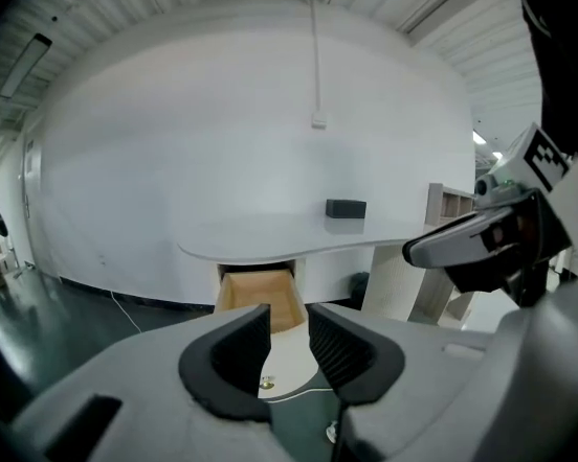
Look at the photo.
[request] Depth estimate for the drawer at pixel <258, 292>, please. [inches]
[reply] It's about 21.4 inches away.
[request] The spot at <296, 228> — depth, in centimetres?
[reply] 61.4 centimetres or so.
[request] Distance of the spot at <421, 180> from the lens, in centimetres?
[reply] About 103.4 centimetres from the camera.
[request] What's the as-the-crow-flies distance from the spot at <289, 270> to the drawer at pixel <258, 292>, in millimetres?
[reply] That's roughly 140 millimetres.
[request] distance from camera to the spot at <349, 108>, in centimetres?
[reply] I'd say 84.3 centimetres.
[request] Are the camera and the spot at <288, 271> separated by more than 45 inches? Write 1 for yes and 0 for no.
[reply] 0
